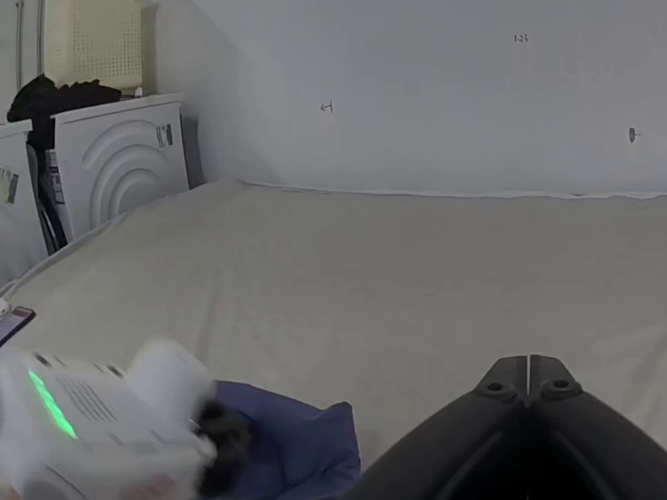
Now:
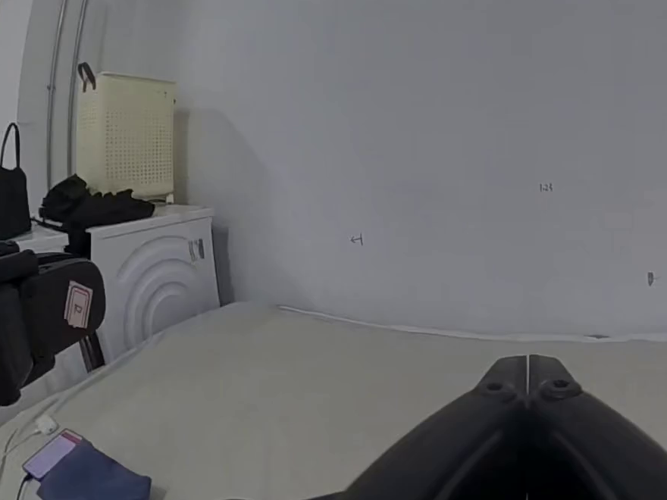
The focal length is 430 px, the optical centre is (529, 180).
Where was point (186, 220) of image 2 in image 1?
[153, 104]
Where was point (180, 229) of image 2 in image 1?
[147, 113]
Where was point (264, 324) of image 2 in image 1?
[230, 198]
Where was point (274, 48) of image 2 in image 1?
out of view
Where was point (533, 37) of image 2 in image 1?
out of view
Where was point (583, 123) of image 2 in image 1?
out of view
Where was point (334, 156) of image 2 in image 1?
[303, 23]
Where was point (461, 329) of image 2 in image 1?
[435, 193]
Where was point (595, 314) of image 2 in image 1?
[574, 173]
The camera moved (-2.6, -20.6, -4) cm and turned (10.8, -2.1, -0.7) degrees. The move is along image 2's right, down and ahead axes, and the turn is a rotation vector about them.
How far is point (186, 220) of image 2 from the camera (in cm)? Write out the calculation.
Same point in image 1: (153, 104)
Lens distortion: too large to triangulate
Depth by eye ≈ 119.7 cm
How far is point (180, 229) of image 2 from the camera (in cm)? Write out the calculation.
Same point in image 1: (147, 113)
Lens distortion: too large to triangulate
Depth by eye ≈ 116.4 cm
